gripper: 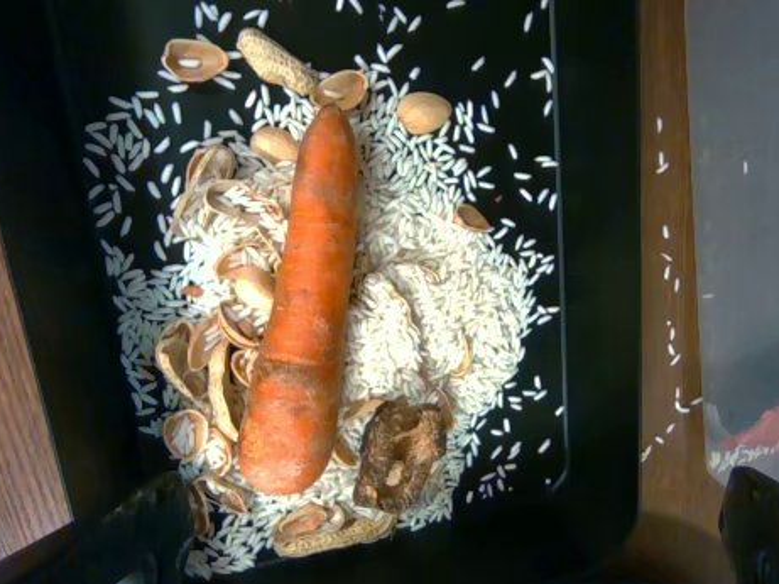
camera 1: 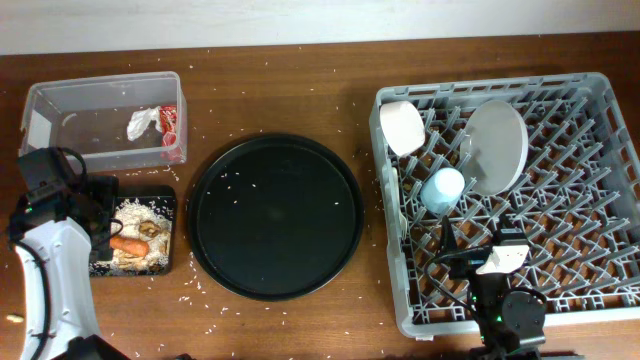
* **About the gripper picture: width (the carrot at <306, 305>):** 2.4cm
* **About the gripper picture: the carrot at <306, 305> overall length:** 12.5cm
